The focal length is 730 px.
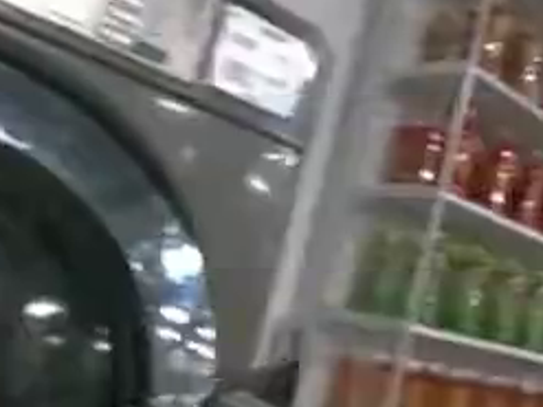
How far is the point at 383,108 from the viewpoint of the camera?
74.74 inches

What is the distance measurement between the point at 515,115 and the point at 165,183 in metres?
1.33

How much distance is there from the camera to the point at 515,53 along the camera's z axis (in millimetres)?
1815

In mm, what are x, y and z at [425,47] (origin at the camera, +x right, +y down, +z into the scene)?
(407, -411, 1880)

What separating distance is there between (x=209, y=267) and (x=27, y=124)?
0.21 metres

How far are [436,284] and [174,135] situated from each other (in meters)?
1.21

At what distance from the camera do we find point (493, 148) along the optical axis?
1.92 metres

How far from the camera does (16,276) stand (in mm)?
684

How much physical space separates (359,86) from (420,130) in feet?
0.71

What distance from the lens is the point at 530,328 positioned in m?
1.93

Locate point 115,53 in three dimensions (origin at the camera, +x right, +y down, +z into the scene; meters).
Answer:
(-0.128, -0.128, 0.665)

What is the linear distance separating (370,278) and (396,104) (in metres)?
0.46

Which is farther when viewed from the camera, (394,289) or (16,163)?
(394,289)

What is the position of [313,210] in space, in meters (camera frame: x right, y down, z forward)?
(0.115, 0.017, 1.896)

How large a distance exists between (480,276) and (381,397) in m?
0.40

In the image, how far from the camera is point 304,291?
187.9 centimetres

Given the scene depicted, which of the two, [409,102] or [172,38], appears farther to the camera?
[409,102]

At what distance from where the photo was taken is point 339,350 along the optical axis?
1858 mm

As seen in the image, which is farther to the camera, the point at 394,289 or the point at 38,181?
the point at 394,289

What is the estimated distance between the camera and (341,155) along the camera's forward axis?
1.91 m

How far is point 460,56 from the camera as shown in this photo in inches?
68.16
